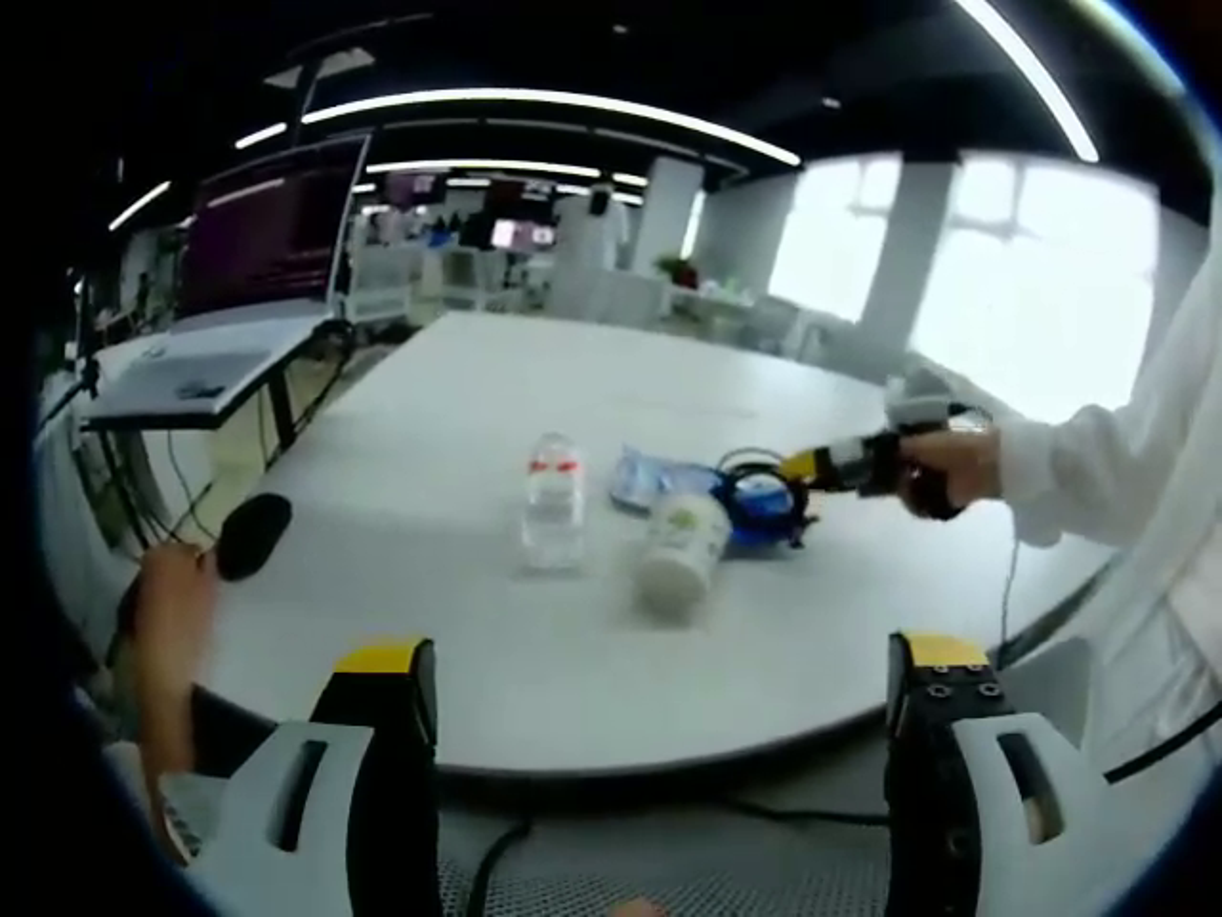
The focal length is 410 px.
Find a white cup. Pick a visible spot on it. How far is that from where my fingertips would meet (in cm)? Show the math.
Where the fingertips would meet: at (643, 625), depth: about 12.4 cm
White cup: at (690, 524), depth: about 31.8 cm
Forward = object depth - fingertip depth = 31.8 - 12.4 = 19.4 cm
Right of the fingertips: about 3.3 cm
Down from the fingertips: about -0.7 cm
Total distance = sqrt(forward^2 + right^2 + down^2) = sqrt(19.4^2 + 3.3^2 + (-0.7)^2) = 19.7 cm
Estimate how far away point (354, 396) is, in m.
0.50
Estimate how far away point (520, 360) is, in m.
0.77
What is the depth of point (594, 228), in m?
2.37
